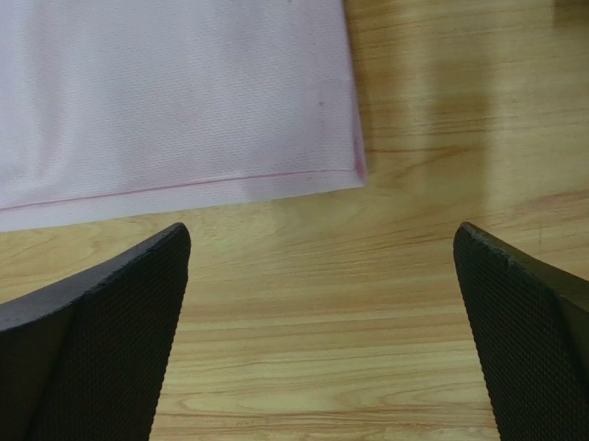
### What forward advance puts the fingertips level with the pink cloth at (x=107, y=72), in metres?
0.069 m

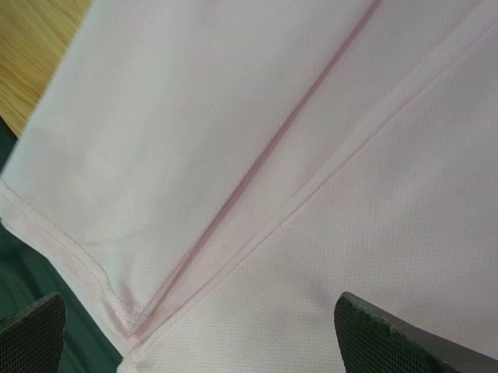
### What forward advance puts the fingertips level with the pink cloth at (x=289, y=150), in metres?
0.065 m

